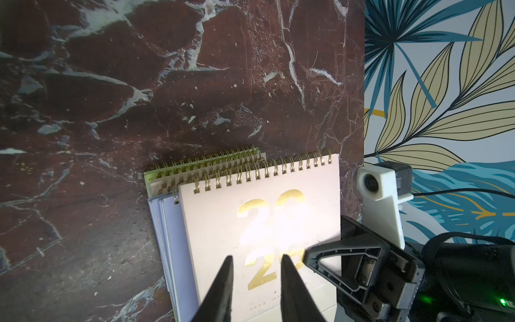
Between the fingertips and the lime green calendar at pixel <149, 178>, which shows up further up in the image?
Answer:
the lime green calendar at pixel <149, 178>
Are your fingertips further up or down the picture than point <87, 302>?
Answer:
up
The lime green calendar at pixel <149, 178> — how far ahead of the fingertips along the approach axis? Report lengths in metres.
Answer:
0.095 metres
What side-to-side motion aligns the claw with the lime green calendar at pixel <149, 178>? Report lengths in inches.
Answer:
left 4.3 inches
